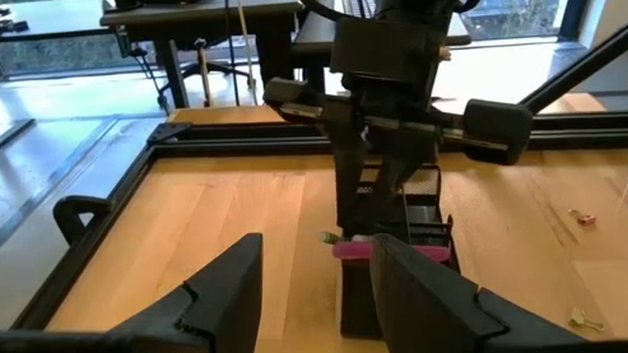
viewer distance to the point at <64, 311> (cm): 40.0
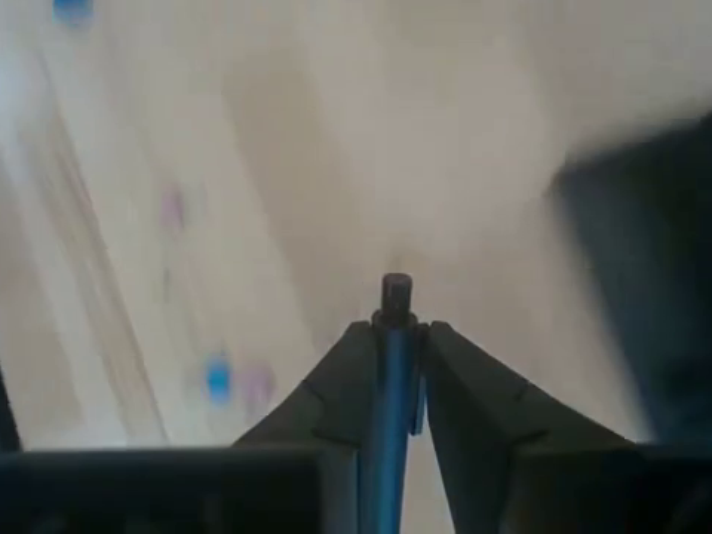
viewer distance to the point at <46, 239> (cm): 27.5
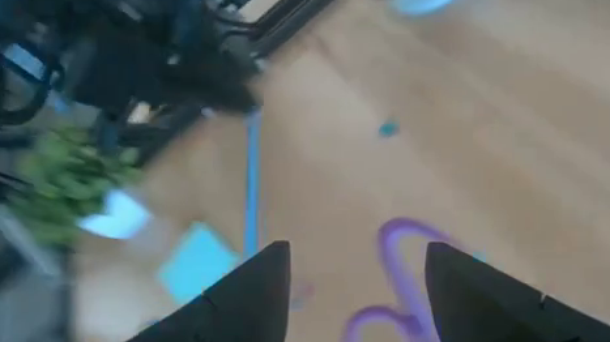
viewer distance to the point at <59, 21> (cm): 26.4
